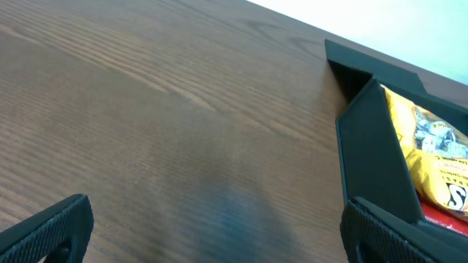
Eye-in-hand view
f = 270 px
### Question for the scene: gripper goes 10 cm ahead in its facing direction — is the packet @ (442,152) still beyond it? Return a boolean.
true

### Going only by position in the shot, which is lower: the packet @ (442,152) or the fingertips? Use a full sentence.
In the shot, the fingertips appear lower than the packet @ (442,152).

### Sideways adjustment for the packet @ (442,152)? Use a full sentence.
The horizontal offset in the image from the tool tip to the packet @ (442,152) is 8.0 in to the right.

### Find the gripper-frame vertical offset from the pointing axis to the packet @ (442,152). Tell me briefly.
The gripper should go 2.5 in down.

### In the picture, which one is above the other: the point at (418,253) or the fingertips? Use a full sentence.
In the picture, the fingertips are above the point at (418,253).

